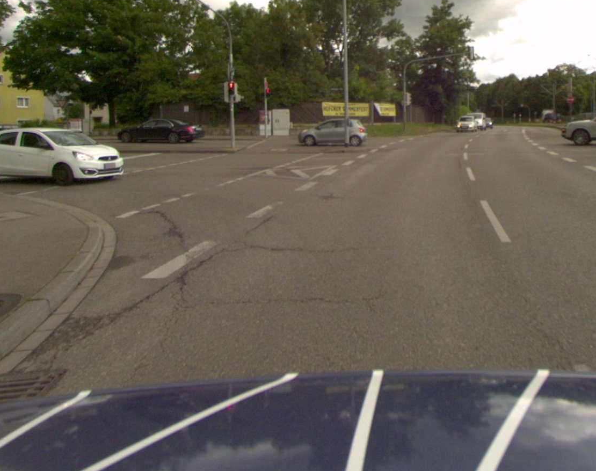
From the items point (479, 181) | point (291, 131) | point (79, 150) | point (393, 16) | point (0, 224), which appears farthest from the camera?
point (393, 16)

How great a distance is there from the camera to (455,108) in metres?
51.8

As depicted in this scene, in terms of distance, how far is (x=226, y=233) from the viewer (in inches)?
314

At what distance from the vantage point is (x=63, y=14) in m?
38.4

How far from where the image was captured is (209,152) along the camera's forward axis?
2341 centimetres

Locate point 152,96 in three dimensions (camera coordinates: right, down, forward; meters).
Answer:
(-10.09, -9.89, 35.60)

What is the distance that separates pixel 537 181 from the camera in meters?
11.6

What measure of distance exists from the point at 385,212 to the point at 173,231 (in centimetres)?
362

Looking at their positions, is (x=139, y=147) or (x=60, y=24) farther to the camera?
(x=60, y=24)

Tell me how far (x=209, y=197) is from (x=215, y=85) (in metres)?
25.8

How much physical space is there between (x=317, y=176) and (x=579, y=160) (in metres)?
9.23

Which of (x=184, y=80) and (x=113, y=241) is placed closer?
(x=113, y=241)

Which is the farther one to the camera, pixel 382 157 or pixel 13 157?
pixel 382 157

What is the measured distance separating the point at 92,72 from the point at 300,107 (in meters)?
19.4

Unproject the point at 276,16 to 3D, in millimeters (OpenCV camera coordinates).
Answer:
(-1601, -15801, 34099)

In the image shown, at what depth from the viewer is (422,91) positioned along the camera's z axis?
4748 cm

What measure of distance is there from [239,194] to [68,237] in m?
4.32

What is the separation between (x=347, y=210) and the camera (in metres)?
9.23

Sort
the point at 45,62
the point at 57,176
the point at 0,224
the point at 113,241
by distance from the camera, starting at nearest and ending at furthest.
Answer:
the point at 113,241
the point at 0,224
the point at 57,176
the point at 45,62

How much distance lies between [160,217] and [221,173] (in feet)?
21.6

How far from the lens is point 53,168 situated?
44.4 feet

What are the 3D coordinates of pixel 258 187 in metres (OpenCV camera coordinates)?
(-0.91, -1.23, 12.74)

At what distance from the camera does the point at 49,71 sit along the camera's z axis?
128 ft
